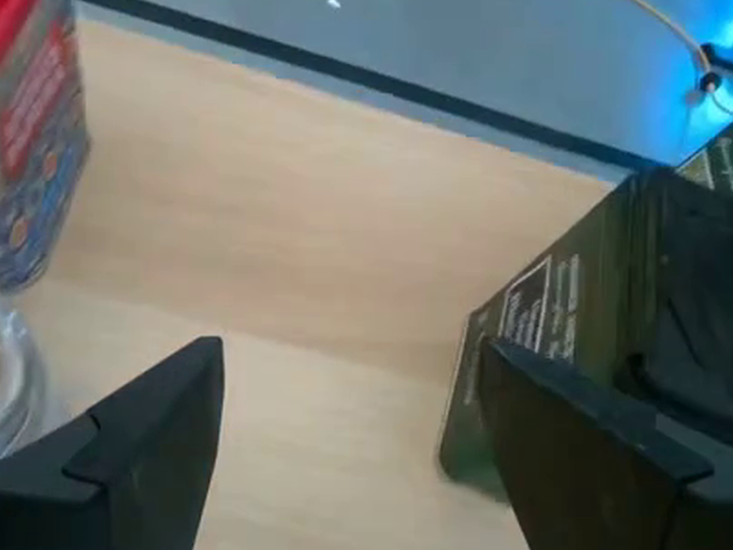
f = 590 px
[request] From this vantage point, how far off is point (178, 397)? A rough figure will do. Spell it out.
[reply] Seventy-four millimetres.
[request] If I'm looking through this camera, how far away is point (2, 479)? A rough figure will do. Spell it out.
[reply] Fifty-four millimetres.
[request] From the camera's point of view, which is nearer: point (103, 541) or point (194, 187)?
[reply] Point (103, 541).
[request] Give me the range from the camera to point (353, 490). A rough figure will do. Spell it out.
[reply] One hundred sixty-one millimetres.
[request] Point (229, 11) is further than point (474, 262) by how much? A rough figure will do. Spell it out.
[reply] One thousand three hundred sixty-nine millimetres.
